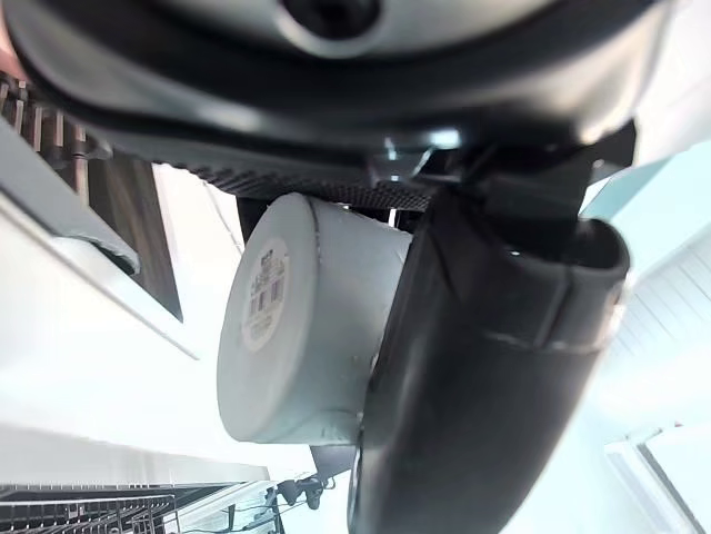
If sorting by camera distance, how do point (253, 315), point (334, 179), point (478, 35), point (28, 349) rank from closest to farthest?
point (478, 35), point (334, 179), point (253, 315), point (28, 349)

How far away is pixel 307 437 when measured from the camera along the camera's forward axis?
0.084 metres

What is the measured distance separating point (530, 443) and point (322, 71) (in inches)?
2.75

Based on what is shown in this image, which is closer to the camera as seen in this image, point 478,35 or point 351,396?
point 478,35

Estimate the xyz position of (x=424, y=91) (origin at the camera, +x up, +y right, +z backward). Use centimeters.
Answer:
(2.6, 0.8, -4.7)

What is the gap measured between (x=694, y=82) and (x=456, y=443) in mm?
108

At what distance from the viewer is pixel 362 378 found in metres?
0.080

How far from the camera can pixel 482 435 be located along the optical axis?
0.199 feet

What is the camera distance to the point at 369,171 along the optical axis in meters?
0.063

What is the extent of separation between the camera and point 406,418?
2.52 inches

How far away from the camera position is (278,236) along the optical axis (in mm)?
91

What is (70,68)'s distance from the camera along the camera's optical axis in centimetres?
4.6

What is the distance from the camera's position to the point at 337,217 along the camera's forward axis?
0.283ft

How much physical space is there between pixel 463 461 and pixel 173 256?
1.460ft

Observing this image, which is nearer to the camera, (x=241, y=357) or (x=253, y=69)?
(x=253, y=69)

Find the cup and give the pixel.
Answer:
[301,322]

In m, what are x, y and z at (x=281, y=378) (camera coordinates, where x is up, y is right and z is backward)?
(-0.023, -0.021, -0.079)

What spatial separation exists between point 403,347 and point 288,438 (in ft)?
0.139
